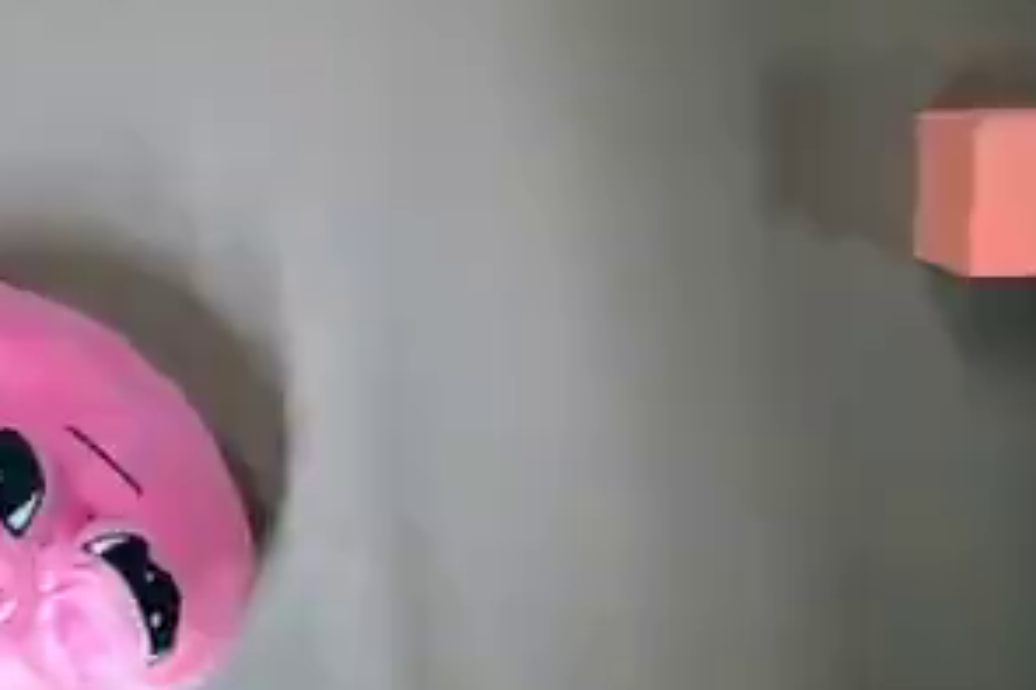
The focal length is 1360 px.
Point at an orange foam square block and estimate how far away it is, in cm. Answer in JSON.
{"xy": [1030, 194], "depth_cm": 50.2}
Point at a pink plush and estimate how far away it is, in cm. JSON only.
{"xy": [26, 502], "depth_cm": 44.3}
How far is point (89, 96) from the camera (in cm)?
57.5
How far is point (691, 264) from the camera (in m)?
0.575
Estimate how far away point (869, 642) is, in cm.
60.3
